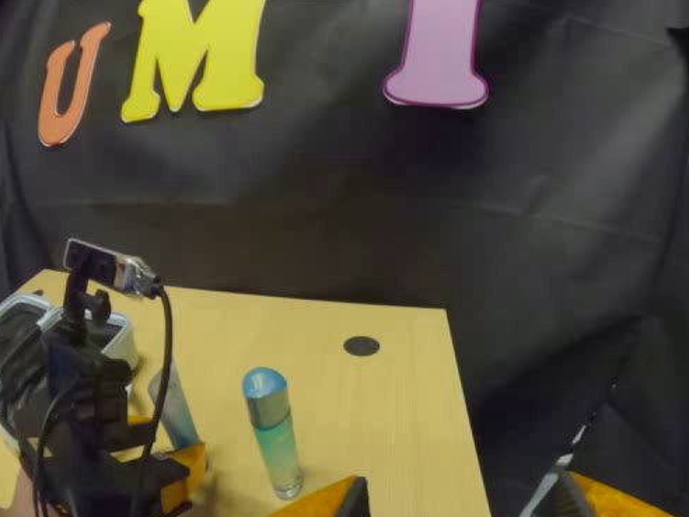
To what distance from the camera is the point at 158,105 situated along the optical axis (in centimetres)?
80.5

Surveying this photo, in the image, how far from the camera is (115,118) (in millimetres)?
809

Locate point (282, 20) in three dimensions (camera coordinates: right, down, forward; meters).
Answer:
(-0.136, -0.478, 0.713)

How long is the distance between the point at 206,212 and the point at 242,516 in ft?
2.045

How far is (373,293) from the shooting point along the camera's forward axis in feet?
2.856

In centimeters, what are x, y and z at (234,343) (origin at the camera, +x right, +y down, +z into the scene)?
(-18.2, 14.8, 72.3)

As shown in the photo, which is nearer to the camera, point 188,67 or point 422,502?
point 422,502

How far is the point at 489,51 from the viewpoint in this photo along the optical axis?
678 millimetres

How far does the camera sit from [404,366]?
0.670 metres

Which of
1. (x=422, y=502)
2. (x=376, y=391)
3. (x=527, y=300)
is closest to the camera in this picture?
(x=422, y=502)

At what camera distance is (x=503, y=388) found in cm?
91.5

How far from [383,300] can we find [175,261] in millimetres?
434

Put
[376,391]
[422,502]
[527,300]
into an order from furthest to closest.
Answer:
[527,300]
[376,391]
[422,502]

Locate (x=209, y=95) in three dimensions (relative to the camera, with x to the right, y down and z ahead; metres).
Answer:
(-0.262, -0.341, 0.780)

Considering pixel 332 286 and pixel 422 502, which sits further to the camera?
pixel 332 286

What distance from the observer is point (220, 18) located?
28.58 inches

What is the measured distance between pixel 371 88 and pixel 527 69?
0.265 meters

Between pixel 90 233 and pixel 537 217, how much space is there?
908 millimetres

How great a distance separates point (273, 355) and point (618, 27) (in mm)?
879

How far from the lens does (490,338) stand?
2.879 feet

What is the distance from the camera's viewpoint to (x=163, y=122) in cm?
81.5

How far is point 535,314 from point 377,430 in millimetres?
484

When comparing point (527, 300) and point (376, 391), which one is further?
point (527, 300)
